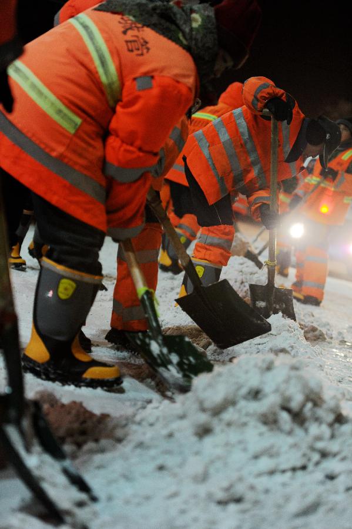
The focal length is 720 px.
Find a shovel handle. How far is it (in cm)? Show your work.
Location: (272, 200)
Opposite edges: (271, 285), (272, 116)
Size in pixels = √((272 − 271)² + (285 − 116)²) = 169 px
Actual size ≈ 85.7 cm
Depth = focal length × actual size / size in pixels = 720 × 85.7 / 169 = 365.1 cm
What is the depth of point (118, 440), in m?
2.356
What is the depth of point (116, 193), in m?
2.619
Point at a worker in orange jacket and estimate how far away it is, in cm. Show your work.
Location: (245, 167)
Opposite edges: (180, 294), (290, 96)
Size in pixels = √((290 − 180)² + (294 − 96)²) = 227 px
Actual size ≈ 115.0 cm
Depth = focal length × actual size / size in pixels = 720 × 115.0 / 227 = 364.8 cm
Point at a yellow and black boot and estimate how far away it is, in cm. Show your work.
Location: (64, 330)
Opposite edges: (53, 261), (73, 384)
Size in pixels = √((73 − 53)² + (384 − 261)²) = 125 px
Actual size ≈ 45.1 cm
Depth = focal length × actual size / size in pixels = 720 × 45.1 / 125 = 259.8 cm
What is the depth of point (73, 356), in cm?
263.5
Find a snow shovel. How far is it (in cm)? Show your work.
Location: (268, 291)
Opposite edges: (267, 317), (272, 116)
Size in pixels = √((272 − 267)² + (317 − 116)²) = 201 px
Actual size ≈ 105.5 cm
Depth = focal length × actual size / size in pixels = 720 × 105.5 / 201 = 377.9 cm
